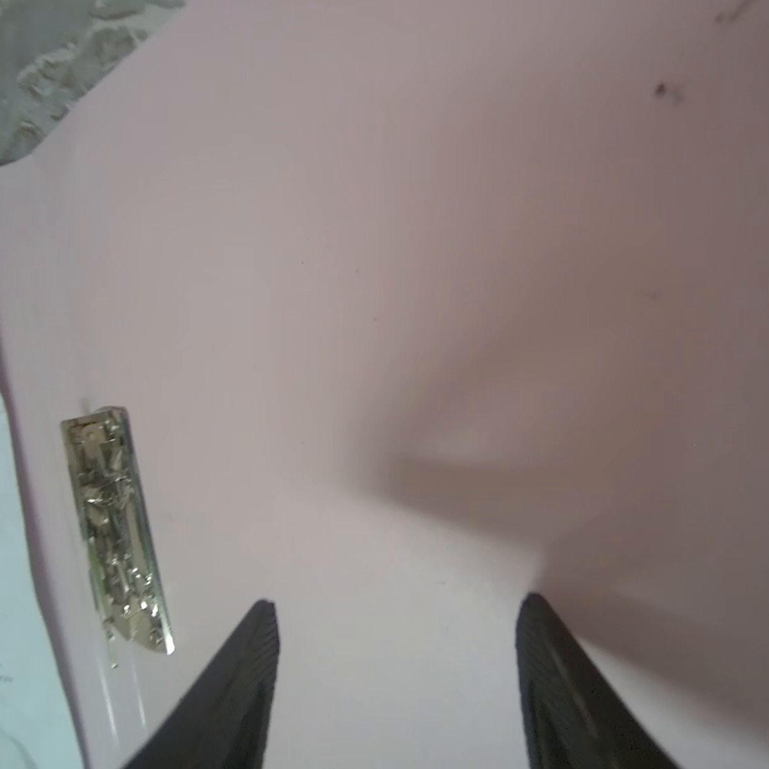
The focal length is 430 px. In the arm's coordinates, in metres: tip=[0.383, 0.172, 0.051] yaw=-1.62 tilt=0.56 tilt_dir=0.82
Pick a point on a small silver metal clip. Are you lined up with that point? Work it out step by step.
Small silver metal clip: pixel (128, 595)
Spot straight below the gripper: (434, 548)
Offset right in the image ≈ -0.130 m
Offset up in the image ≈ -0.043 m
Image right, in the arm's axes = (cos(yaw), sin(yaw)) = (cos(-1.62), sin(-1.62)) = (-0.049, -0.999)
Image up, in the arm's axes = (-sin(yaw), cos(yaw)) = (0.999, -0.049)
Move = offset right * image right + offset up * image up = -0.130 * (-0.049, -0.999) + (-0.043) * (0.999, -0.049) = (-0.037, 0.132) m
Target = tip + move = (0.383, 0.172) + (-0.037, 0.132) = (0.346, 0.304) m
Distance to move = sqrt((-0.037)^2 + 0.132^2) = 0.137 m
Lined up (within 0.02 m)? 0.137 >= 0.02, so no
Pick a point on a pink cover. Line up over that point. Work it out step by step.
Pink cover: pixel (380, 239)
Spot straight below the gripper: (434, 548)
Offset right in the image ≈ -0.013 m
Offset up in the image ≈ 0.082 m
Image right, in the arm's axes = (cos(yaw), sin(yaw)) = (cos(-1.62), sin(-1.62)) = (-0.049, -0.999)
Image up, in the arm's axes = (-sin(yaw), cos(yaw)) = (0.999, -0.049)
Move = offset right * image right + offset up * image up = -0.013 * (-0.049, -0.999) + 0.082 * (0.999, -0.049) = (0.083, 0.009) m
Target = tip + move = (0.383, 0.172) + (0.083, 0.009) = (0.466, 0.181) m
Distance to move = sqrt(0.083^2 + 0.009^2) = 0.083 m
Already lined up (within 0.02 m)? 0.083 >= 0.02, so no
